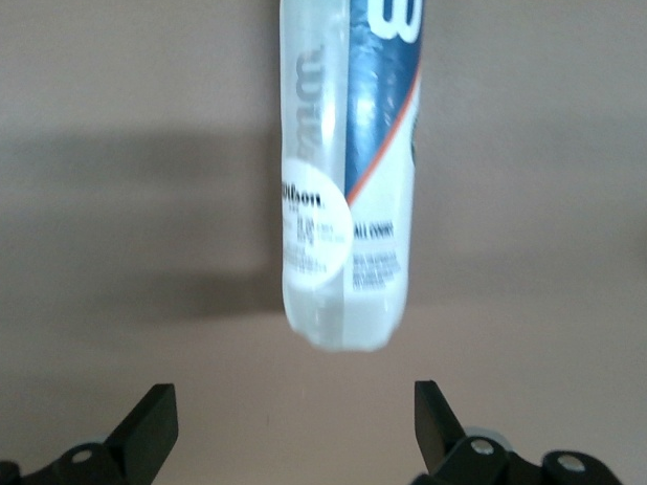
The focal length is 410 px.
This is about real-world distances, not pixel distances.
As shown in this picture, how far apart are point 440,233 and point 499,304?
0.253 feet

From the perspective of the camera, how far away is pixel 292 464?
0.326 m

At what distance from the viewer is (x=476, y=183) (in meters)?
0.278

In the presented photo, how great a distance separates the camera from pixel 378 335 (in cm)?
22.9

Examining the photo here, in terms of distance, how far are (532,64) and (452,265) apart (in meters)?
0.142

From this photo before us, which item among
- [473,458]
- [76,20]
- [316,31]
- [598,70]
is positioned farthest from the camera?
[598,70]

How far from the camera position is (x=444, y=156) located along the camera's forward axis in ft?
0.888

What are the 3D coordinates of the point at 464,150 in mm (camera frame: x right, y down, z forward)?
(94, -62, 271)

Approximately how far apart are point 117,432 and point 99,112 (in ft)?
0.642

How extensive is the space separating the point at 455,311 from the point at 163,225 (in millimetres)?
217

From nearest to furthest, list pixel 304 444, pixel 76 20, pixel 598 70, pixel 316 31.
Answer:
1. pixel 316 31
2. pixel 76 20
3. pixel 598 70
4. pixel 304 444

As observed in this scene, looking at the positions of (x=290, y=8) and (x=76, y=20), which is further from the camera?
(x=76, y=20)

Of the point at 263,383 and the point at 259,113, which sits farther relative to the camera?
the point at 263,383

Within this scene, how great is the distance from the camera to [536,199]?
28.6 centimetres

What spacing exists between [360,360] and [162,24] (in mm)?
258

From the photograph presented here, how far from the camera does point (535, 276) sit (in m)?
0.303

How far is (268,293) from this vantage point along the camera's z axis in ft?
0.929

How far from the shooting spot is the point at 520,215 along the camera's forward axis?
28.8 cm

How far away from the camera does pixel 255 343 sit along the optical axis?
0.293m

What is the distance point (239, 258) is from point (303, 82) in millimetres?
127

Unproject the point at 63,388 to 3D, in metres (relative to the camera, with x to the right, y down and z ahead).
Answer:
(-0.185, 0.104, 0.286)

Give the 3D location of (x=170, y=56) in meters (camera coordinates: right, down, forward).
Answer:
(-0.090, -0.109, 0.236)
